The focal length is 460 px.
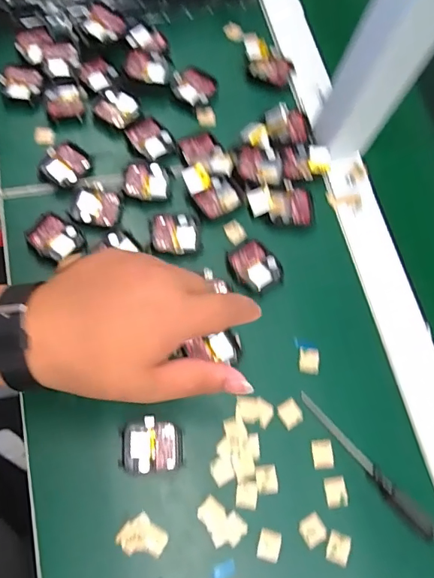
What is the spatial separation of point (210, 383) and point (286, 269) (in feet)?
0.534

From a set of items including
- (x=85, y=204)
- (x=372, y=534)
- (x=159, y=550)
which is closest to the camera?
(x=159, y=550)

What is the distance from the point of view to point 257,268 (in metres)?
0.404

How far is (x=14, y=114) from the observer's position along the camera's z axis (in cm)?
44.2

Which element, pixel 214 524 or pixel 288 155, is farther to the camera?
pixel 288 155

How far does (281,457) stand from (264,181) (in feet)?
0.785

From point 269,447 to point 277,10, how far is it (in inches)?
18.42

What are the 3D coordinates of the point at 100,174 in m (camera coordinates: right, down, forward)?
(-0.111, -0.101, 0.425)

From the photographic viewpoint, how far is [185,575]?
12.03 inches

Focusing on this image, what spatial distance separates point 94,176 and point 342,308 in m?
0.248

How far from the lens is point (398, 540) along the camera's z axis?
1.107 ft

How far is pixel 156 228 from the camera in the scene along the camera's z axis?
409mm

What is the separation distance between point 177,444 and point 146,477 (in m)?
0.033

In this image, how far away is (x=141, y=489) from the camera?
1.065 feet

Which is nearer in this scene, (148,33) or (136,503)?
(136,503)

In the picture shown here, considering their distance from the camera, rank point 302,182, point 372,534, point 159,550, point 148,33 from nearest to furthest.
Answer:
1. point 159,550
2. point 372,534
3. point 302,182
4. point 148,33

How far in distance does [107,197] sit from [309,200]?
0.593 feet

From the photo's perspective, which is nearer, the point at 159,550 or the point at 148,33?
the point at 159,550

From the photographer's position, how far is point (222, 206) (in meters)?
0.429

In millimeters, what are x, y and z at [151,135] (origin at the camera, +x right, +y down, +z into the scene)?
(-66, -139, 442)

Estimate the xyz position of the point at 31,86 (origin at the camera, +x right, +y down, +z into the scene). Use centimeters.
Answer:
(-18.4, -19.3, 45.1)

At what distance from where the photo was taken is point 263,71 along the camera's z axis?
1.638 feet

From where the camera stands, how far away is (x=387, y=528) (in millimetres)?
340
